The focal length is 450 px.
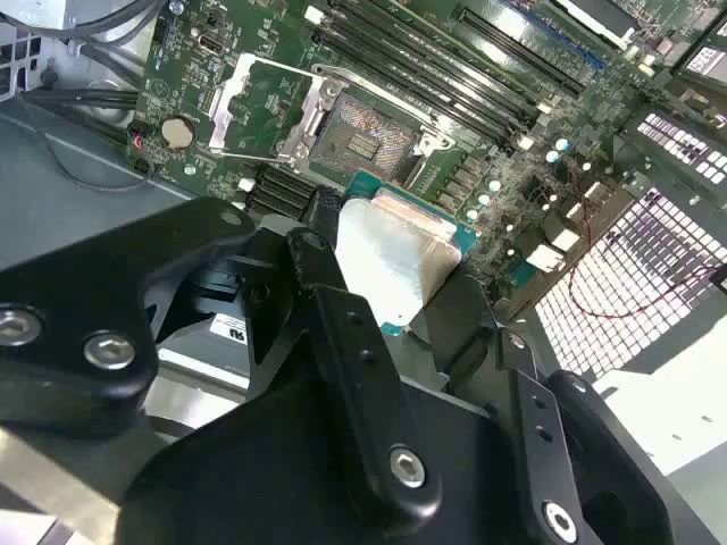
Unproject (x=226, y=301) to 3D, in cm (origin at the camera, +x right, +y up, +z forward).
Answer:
(-3.1, -0.7, 10.3)

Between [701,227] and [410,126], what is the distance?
174 millimetres

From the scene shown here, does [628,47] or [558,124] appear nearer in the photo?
[628,47]

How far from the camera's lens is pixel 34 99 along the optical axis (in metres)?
0.288

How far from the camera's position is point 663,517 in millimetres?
82

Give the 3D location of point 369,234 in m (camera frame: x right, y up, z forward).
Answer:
(0.003, 0.011, 0.139)

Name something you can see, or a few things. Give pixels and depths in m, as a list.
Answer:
- cpu cover [224, 101]: 0.243 m

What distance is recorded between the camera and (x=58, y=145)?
294 millimetres

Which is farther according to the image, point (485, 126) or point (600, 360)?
point (485, 126)

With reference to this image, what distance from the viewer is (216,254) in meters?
0.095

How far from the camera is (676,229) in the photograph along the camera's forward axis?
0.818 ft

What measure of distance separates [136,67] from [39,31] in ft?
0.312

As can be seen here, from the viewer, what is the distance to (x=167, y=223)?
3.55 inches

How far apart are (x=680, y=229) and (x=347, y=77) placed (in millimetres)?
212

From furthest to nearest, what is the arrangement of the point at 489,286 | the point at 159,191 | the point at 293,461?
1. the point at 489,286
2. the point at 159,191
3. the point at 293,461

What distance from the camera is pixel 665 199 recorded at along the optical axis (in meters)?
0.264

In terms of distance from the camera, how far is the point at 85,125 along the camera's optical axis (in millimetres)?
314

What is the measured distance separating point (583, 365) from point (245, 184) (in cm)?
24.3
